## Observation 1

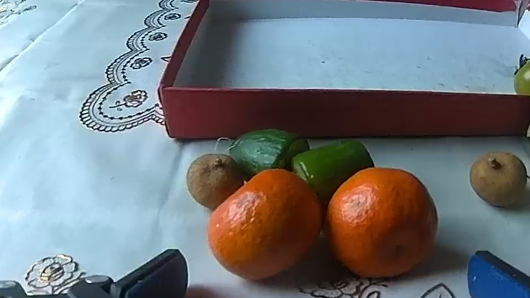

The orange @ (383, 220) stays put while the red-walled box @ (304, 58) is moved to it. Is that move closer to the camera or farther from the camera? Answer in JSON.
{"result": "closer"}
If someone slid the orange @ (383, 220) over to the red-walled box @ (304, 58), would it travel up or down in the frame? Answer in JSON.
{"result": "up"}
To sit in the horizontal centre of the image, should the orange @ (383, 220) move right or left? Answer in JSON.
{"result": "left"}
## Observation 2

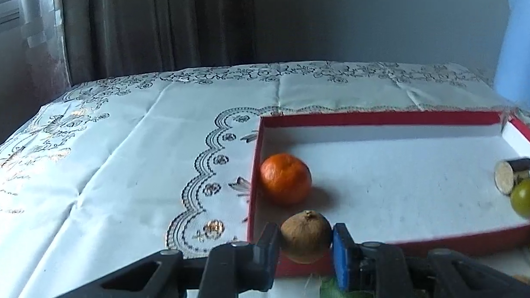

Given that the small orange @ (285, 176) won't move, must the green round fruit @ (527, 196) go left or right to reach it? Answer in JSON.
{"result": "left"}
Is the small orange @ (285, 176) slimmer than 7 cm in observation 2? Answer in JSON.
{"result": true}
